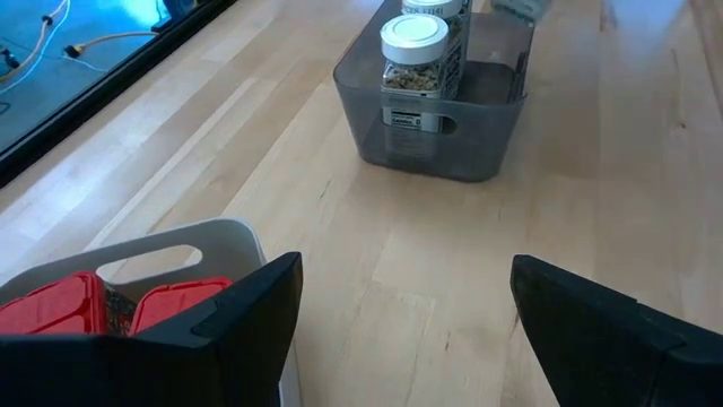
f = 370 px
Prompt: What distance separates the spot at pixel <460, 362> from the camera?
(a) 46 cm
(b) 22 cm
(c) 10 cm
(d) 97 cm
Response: b

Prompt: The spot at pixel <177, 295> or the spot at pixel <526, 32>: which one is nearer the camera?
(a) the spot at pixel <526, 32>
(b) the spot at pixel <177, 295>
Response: b

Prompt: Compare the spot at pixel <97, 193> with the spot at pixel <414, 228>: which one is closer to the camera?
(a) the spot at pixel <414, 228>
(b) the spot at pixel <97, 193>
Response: a

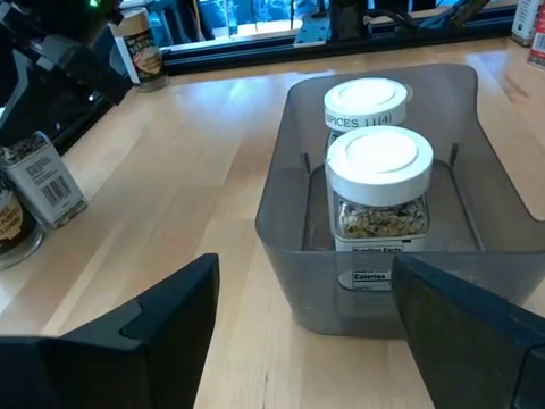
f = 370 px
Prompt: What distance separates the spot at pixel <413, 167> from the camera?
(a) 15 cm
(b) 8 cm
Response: a

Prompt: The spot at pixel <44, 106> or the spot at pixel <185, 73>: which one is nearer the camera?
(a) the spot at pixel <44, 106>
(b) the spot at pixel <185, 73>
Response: a

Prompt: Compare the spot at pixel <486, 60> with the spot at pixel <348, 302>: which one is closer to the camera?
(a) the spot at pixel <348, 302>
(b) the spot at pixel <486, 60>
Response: a

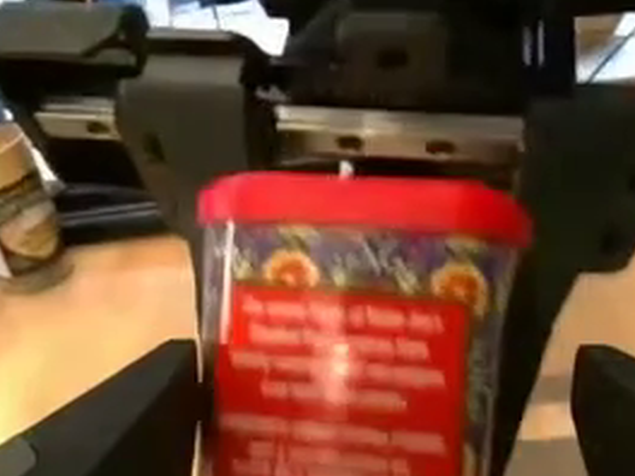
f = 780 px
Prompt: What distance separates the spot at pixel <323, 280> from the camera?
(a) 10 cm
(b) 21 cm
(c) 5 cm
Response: a

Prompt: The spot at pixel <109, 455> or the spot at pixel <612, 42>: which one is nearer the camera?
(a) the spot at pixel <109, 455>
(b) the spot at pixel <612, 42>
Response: a

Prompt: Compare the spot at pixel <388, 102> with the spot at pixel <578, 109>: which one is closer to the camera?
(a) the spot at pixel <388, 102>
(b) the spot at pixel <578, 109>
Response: b

